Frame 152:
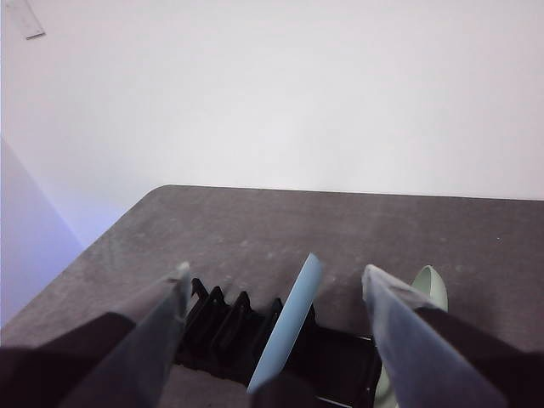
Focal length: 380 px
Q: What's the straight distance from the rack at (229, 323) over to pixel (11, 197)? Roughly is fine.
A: 41 in
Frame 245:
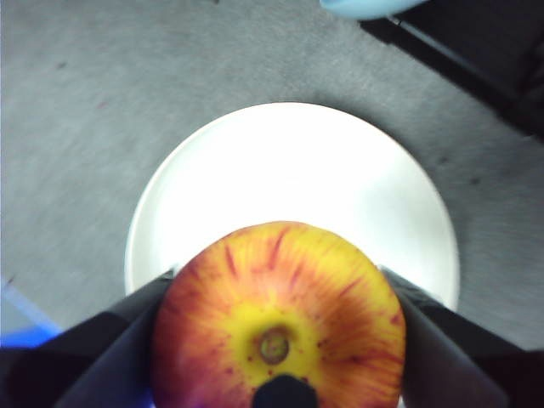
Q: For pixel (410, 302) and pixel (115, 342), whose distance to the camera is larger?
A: pixel (410, 302)
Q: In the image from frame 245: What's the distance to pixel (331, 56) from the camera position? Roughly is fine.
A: 11 in
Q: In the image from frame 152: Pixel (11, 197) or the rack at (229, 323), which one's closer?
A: the rack at (229, 323)
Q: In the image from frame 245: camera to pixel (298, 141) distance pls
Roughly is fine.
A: 10 in
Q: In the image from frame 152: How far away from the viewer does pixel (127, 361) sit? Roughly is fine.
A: 3 in
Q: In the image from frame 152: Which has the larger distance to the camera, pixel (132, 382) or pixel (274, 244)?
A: pixel (274, 244)
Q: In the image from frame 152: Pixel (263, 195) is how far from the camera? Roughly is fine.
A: 38 in
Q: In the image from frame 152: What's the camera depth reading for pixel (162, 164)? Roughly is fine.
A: 43 in
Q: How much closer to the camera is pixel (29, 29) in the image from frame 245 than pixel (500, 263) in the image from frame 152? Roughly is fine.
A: 13 in
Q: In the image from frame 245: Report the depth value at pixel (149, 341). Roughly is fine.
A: 4 in
